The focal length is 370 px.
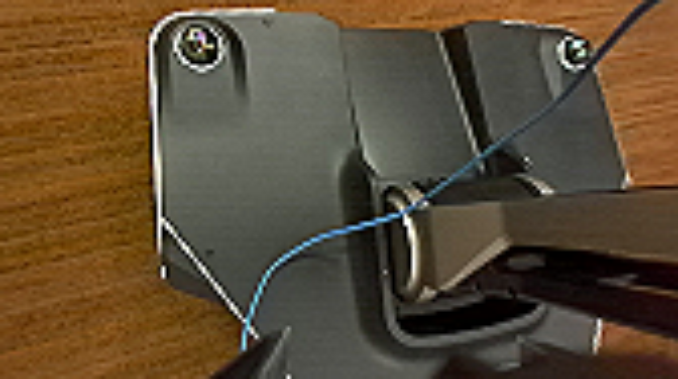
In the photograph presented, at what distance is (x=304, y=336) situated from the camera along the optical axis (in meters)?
0.381

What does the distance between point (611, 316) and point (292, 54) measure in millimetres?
401

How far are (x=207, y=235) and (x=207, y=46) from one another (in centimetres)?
21.6

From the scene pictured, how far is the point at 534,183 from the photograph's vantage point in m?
0.398

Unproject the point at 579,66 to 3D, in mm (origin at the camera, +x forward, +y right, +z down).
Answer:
(565, 372, -191)

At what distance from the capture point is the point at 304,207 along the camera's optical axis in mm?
411

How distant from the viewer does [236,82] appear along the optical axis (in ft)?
1.401

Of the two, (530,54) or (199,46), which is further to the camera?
(530,54)

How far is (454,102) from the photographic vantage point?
54.0 cm

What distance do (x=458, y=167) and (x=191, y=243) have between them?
35.8cm

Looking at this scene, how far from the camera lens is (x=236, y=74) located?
42.9cm

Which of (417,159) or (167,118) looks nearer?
(167,118)

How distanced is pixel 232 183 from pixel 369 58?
26.3cm

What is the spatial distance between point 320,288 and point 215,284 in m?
0.109

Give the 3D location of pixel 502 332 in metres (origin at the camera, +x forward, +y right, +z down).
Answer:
(0.431, 0.193, 0.169)

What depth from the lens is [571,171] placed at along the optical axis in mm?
532

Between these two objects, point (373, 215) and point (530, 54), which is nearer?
point (373, 215)

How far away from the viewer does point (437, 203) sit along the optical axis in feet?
1.208

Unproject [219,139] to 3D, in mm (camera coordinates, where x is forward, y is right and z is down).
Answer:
(411, -133, -57)

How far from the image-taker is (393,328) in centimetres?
37.7

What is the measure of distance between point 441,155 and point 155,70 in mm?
373
